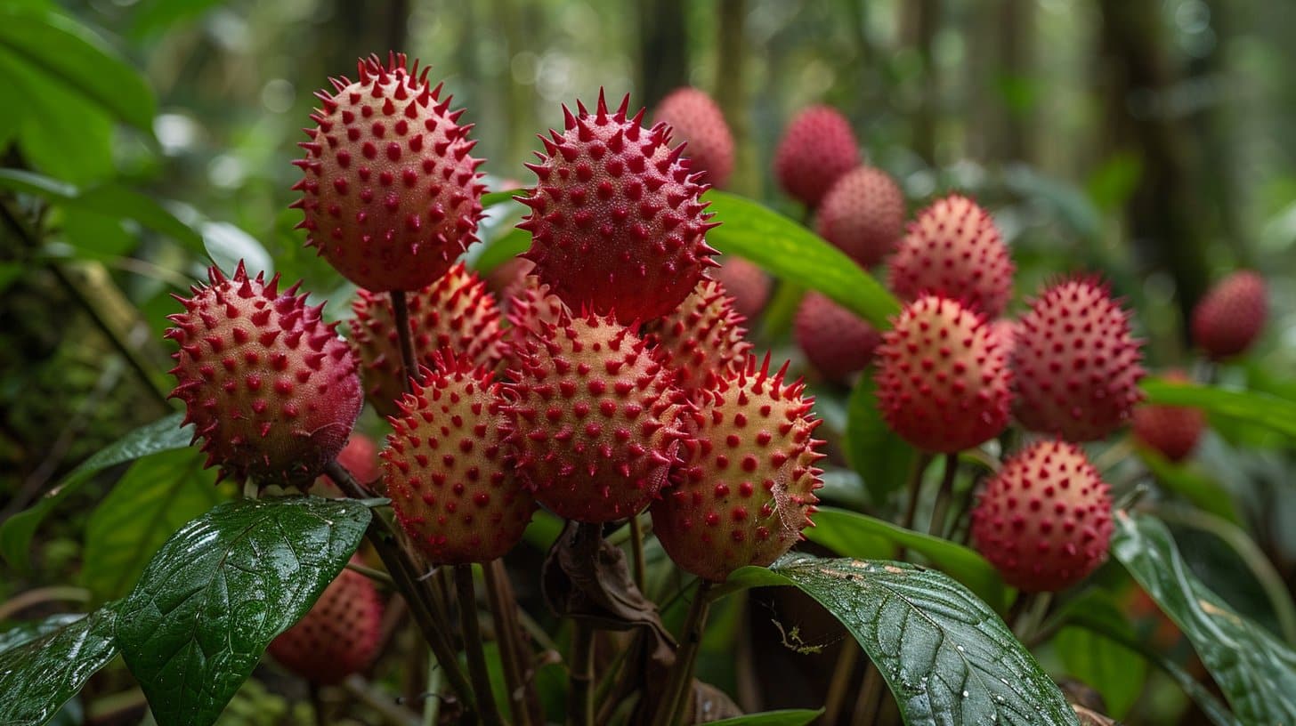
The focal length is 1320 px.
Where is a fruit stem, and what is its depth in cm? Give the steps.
Position in the image: (407, 587)
Edge pixels: (335, 461), (474, 706)
Apparent size = √((474 - 335)² + (706 - 461)²) = 282 px
Real size ≈ 6.3 cm
Depth = focal length · real size / apparent size = 1320 · 6.3 / 282 = 29.5 cm
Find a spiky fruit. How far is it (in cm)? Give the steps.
Position in the image: (389, 178)
Edge pixels: (376, 56), (397, 289)
Apparent size = √((397 - 376)² + (289 - 56)²) = 234 px
Real size ≈ 5.2 cm
Depth = focal length · real size / apparent size = 1320 · 5.2 / 234 = 29.3 cm
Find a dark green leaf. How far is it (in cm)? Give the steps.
Position in the image: (928, 546)
Edge pixels: (814, 518), (1000, 580)
Apparent size = √((1000 - 814)² + (580 - 518)²) = 196 px
Real size ≈ 5.3 cm
Depth = focal length · real size / apparent size = 1320 · 5.3 / 196 = 35.7 cm
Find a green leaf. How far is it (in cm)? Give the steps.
Position in the image: (796, 257)
Edge pixels: (705, 197), (895, 314)
Apparent size = √((895 - 705)² + (314 - 197)²) = 223 px
Real size ≈ 6.4 cm
Depth = focal length · real size / apparent size = 1320 · 6.4 / 223 = 37.9 cm
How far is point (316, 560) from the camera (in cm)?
26.1
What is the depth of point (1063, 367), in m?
0.38
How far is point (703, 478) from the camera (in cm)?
27.7
